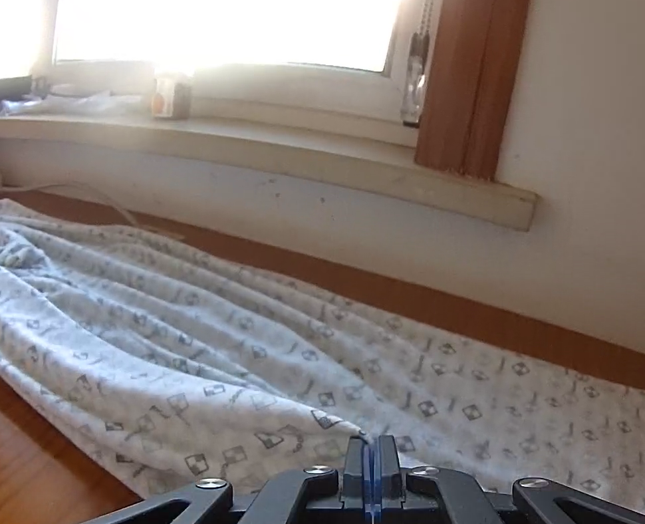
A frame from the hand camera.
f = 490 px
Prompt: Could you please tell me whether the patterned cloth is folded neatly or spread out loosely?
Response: Spread out loosely, with wrinkles

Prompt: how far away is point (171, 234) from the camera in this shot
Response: 519 millimetres

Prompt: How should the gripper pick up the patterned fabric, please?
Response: Pinch a raised fold gently and lift slowly

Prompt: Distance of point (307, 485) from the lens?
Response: 88 millimetres

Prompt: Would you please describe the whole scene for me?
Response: A white cloth with a small dark printed pattern lies rumpled across a brown wooden surface, with the dark gripper's jaws at the bottom of the view. Behind it is a pale wall with a bright window, and a few small items rest on the sill. A reddish-brown wooden trim stands to the right of the window.

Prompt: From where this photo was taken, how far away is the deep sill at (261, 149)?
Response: 445 millimetres

